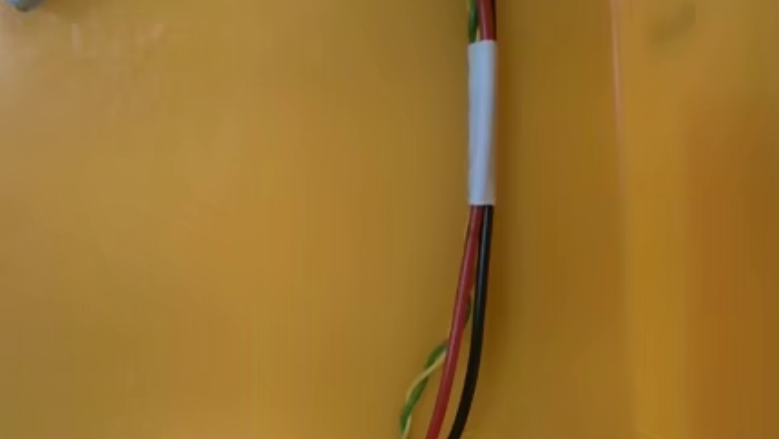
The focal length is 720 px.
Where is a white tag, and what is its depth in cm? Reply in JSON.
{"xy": [484, 57], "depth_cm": 10.3}
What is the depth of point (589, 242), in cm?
11.8
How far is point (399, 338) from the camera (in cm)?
12.0
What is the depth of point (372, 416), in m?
0.124
